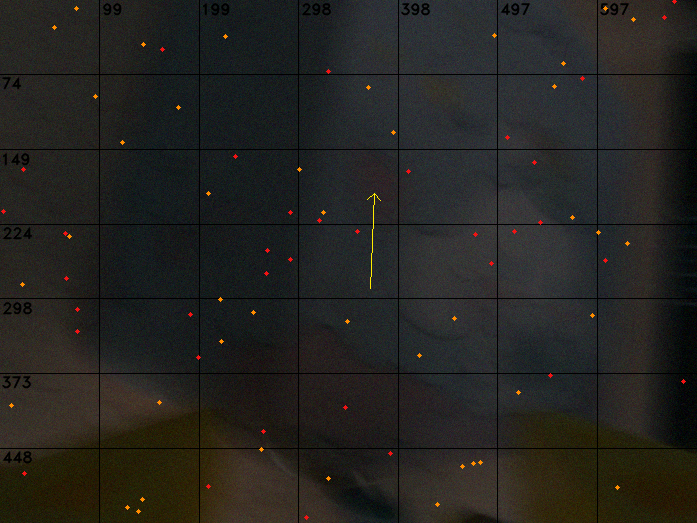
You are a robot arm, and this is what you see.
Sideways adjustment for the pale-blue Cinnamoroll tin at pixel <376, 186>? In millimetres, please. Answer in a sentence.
The left/right displacement of the pale-blue Cinnamoroll tin at pixel <376, 186> relative to the tool tip is 1mm to the right.
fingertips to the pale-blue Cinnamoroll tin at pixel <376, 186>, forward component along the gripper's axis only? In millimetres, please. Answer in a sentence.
In the pointing direction, the distance still to close between the jaws and the pale-blue Cinnamoroll tin at pixel <376, 186> is 20mm.
